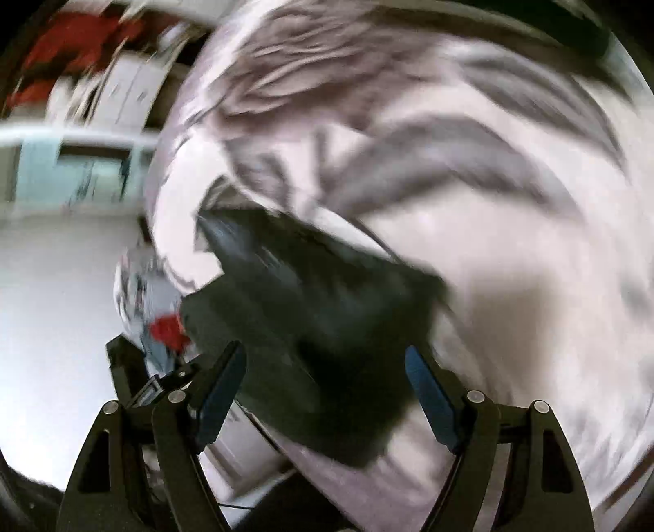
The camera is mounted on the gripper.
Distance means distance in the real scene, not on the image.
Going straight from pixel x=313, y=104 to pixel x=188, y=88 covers 64.6 cm.
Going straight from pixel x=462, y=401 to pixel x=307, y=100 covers 30.3 cm.
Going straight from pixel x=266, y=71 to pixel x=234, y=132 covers 11.9 cm.
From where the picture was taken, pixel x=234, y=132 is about 32.9 cm away.
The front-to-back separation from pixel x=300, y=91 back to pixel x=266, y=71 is 4.9 cm.
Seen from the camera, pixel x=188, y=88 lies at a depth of 53.7 cm.
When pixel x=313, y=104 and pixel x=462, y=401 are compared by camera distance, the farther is pixel x=313, y=104.
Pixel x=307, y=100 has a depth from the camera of 23.7 cm.
